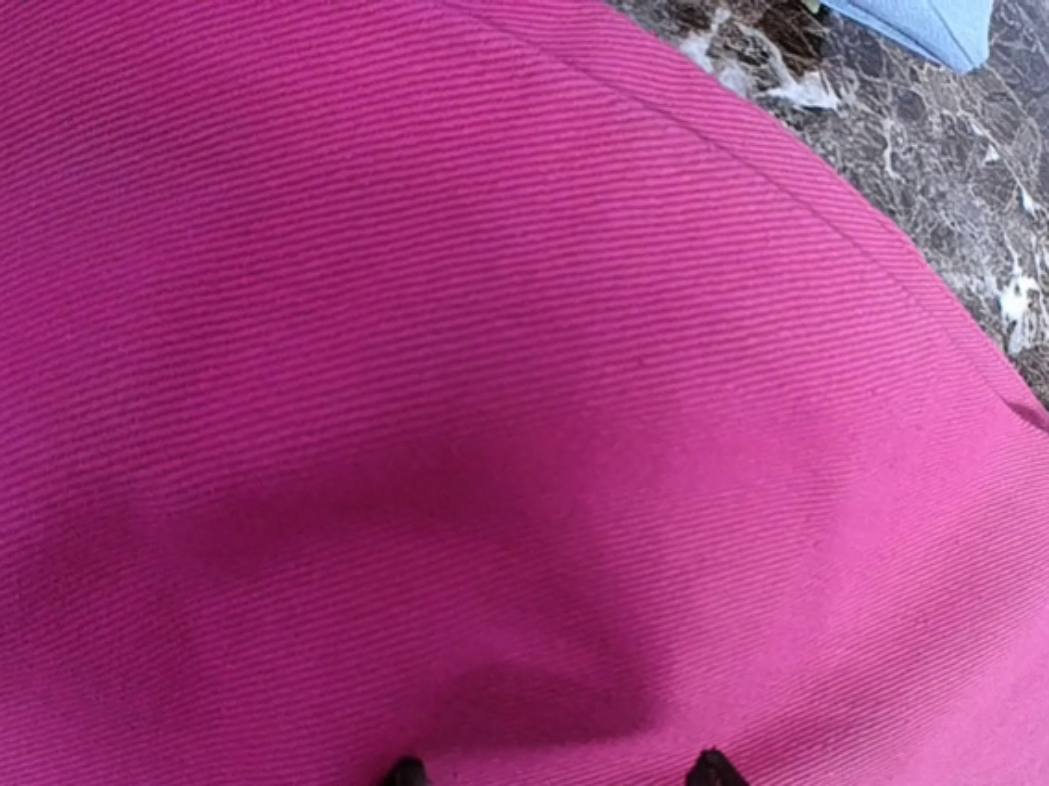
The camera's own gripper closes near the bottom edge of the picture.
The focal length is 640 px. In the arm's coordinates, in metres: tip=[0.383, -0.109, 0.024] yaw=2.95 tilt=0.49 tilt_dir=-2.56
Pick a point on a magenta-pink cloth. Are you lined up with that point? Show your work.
Magenta-pink cloth: at (456, 397)
Going straight down, the gripper lands at: (553, 773)
Gap right in the picture ≈ -0.014 m
Gap up in the picture ≈ 0.061 m
Picture right, in the arm's axes = (cos(yaw), sin(yaw)) = (cos(2.95), sin(2.95)) = (-0.982, 0.190)
Picture up, in the arm's axes = (-sin(yaw), cos(yaw)) = (-0.190, -0.982)
Move = gap right * picture right + gap up * picture up = -0.014 * (-0.982, 0.190) + 0.061 * (-0.190, -0.982) = (0.002, -0.063) m
Goal = tip + move = (0.383, -0.109) + (0.002, -0.063) = (0.385, -0.172) m
Distance to move = sqrt(0.002^2 + (-0.063)^2) = 0.063 m
Lined up (within 0.02 m)? 0.063 >= 0.02, so no
